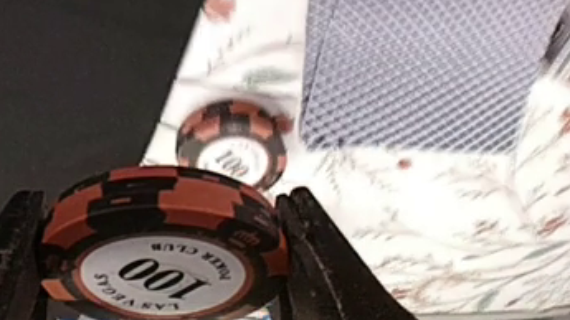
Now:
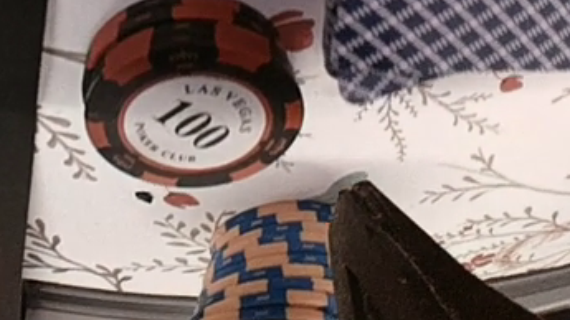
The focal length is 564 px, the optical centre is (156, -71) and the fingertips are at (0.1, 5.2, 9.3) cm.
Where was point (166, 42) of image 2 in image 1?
[226, 122]
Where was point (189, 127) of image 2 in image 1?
[230, 165]
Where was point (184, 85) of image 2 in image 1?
[231, 143]
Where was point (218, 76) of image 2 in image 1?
[248, 139]
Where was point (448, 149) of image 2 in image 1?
[368, 201]
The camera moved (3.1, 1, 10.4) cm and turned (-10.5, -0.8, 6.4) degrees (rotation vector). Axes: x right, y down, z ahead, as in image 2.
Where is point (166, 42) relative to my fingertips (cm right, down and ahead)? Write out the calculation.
Same point in image 1: (226, 122)
Lens distortion: too large to triangulate
Depth by eye: about 9.0 cm
Right of the camera = (x - centre x) * depth / focal length = (166 - 156) * 9.0 / 564 = 0.2 cm
Down from the camera = (y - centre y) * depth / focal length = (42 - (-71)) * 9.0 / 564 = 1.8 cm
Offset = (right, down, depth) - fingertips = (0.2, 1.8, 9.0) - (0.1, 5.2, 9.3) = (0.1, -3.4, -0.3) cm
Between the fingers? no
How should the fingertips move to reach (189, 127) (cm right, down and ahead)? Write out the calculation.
Same point in image 1: (230, 165)
Lens distortion: too large to triangulate
Depth by eye: about 9.6 cm
Right of the camera: about 0.6 cm
Down from the camera: about 3.6 cm
Offset = (right, down, depth) - fingertips = (0.6, 3.6, 9.6) - (0.1, 5.2, 9.3) = (0.5, -1.6, 0.3) cm
Between the fingers? maybe
